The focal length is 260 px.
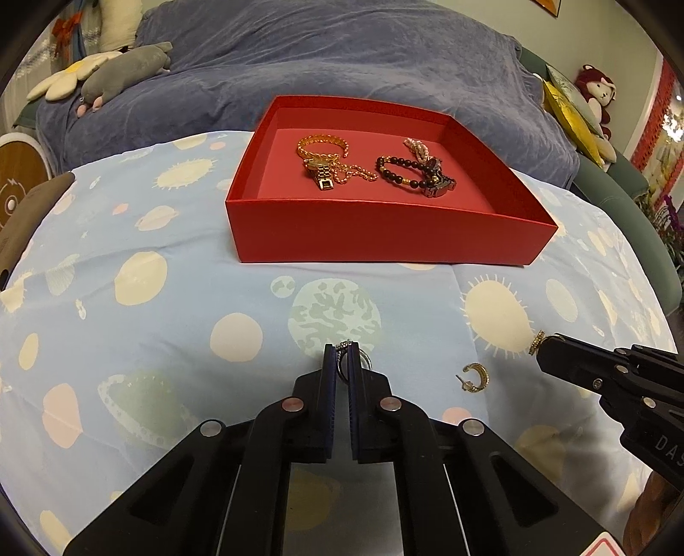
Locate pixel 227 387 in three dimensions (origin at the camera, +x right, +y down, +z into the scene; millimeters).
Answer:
(-58, 50, 116)

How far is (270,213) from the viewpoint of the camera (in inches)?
5.24

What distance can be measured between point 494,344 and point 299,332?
0.12 meters

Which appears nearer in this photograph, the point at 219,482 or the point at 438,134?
the point at 219,482

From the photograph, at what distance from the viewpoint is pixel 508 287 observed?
0.18 metres

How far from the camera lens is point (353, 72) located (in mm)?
610

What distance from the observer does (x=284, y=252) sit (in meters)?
0.16

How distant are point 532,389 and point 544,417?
0.02m

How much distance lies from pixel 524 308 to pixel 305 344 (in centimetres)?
16.8

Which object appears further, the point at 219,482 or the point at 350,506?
the point at 350,506

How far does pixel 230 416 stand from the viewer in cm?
10.8

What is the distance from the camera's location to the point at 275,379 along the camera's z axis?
123 millimetres

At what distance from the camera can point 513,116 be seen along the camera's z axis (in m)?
0.70

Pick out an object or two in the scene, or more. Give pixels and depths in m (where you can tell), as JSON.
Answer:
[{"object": "light blue planet-print cloth", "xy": [171, 300], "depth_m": 0.138}, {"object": "gold hoop earring", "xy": [537, 341]}, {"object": "dark bead bracelet", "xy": [400, 171]}, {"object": "red box", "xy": [385, 240], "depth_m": 0.159}, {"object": "silver ring earring", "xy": [364, 359]}, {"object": "blue-covered sofa", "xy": [342, 64], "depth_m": 0.674}]

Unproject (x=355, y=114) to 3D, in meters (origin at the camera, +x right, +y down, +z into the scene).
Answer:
(0.016, -0.224, 0.291)

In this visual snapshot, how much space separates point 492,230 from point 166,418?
22.5 cm

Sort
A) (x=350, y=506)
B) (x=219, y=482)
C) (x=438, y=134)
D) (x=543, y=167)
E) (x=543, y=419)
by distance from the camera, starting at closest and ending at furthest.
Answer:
(x=219, y=482) → (x=350, y=506) → (x=543, y=419) → (x=438, y=134) → (x=543, y=167)

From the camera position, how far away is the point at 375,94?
1.941ft
